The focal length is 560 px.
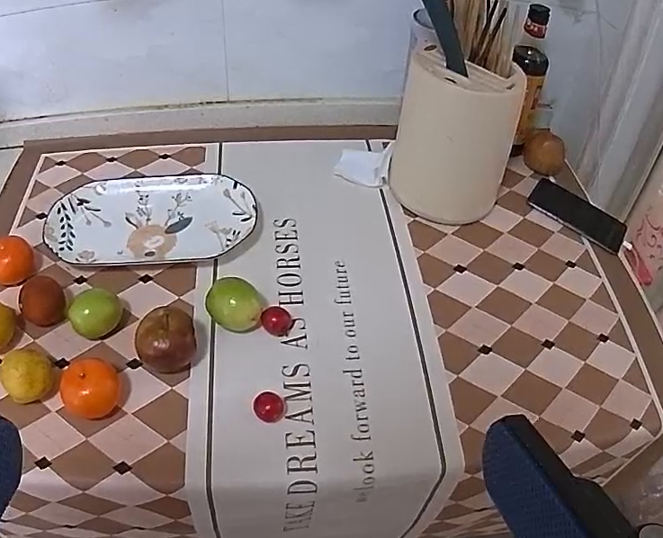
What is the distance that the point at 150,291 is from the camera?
626 millimetres

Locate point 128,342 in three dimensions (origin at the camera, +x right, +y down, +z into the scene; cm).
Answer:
(-22.1, 8.2, 57.7)

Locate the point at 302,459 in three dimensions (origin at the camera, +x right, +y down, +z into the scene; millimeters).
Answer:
(-24, 181, 508)

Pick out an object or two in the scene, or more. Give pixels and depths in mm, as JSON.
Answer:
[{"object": "phone", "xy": [577, 216], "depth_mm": 762}, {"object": "cream utensil holder", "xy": [454, 147], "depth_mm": 650}, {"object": "bottle", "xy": [535, 74], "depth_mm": 739}, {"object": "tissue", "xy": [362, 168], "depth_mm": 791}]

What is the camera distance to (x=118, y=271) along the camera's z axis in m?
0.640

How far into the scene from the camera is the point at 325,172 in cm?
79.3

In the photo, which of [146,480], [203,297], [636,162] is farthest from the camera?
[636,162]

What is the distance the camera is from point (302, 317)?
24.41 inches

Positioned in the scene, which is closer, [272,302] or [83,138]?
[272,302]

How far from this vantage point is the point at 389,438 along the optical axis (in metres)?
0.530

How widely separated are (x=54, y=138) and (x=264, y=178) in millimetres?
364

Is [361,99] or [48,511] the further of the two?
[361,99]

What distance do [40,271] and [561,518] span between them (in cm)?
68.2

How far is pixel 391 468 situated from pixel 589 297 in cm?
35.6

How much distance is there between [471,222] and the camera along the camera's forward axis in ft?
2.442

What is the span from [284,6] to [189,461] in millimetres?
599

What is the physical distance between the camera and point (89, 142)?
808mm

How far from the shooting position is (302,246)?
2.270 ft
